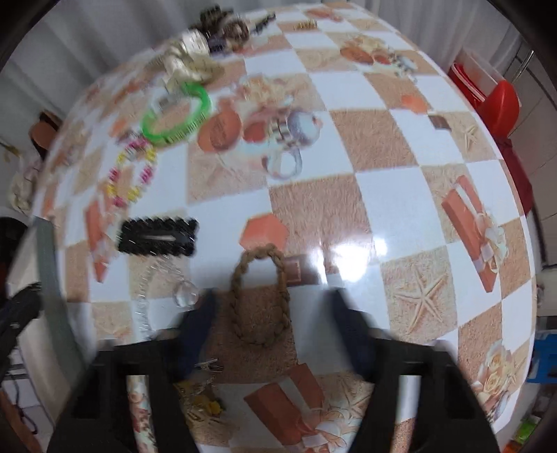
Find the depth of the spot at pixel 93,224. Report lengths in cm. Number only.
16.7
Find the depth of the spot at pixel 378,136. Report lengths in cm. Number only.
14.9
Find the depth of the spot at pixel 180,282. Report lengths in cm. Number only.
14.2
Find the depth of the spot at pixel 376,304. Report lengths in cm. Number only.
12.3
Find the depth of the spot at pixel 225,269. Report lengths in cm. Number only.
14.0
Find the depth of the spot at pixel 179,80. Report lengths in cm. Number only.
16.9
